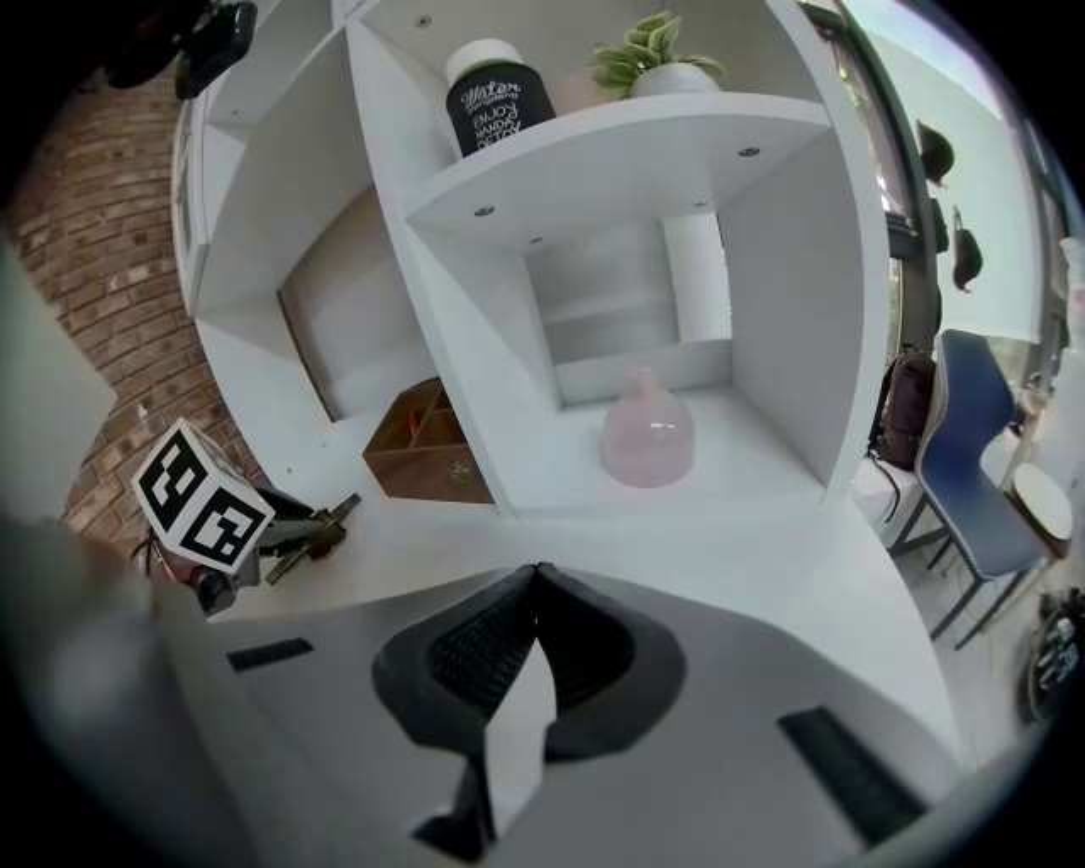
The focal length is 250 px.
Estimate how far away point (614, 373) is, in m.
0.345
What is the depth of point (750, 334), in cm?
22.3
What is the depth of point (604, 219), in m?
0.212
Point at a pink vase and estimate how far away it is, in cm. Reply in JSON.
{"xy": [646, 433], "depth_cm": 17.6}
